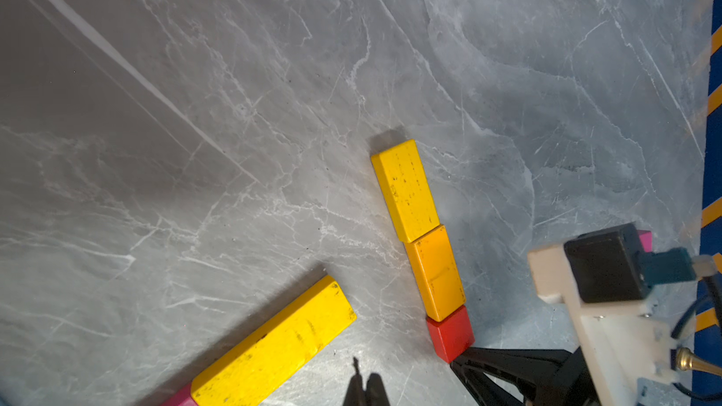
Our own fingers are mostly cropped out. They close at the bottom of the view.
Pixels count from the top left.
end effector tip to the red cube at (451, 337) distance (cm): 15
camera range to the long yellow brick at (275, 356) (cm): 17
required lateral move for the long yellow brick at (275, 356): left
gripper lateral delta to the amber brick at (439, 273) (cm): right 5
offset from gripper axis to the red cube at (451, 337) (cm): right 6 / down 9
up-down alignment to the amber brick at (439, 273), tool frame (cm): down 4
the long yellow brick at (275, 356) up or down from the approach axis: down
